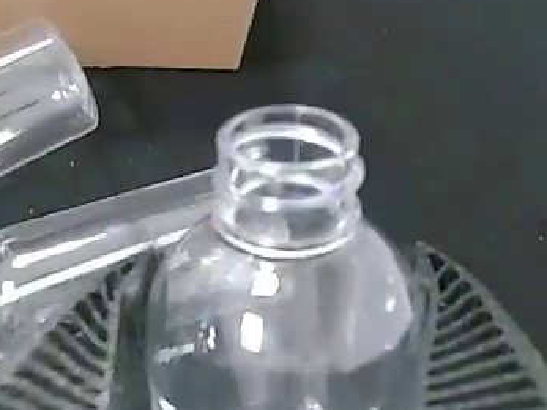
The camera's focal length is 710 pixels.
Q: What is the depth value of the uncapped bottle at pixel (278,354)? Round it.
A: It's roughly 4 in from the lens.
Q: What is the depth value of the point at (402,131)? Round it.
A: It's roughly 11 in from the lens.
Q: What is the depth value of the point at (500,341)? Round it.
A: It's roughly 4 in from the lens.
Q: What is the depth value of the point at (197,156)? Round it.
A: It's roughly 10 in from the lens.
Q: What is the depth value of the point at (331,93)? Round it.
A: It's roughly 11 in from the lens.
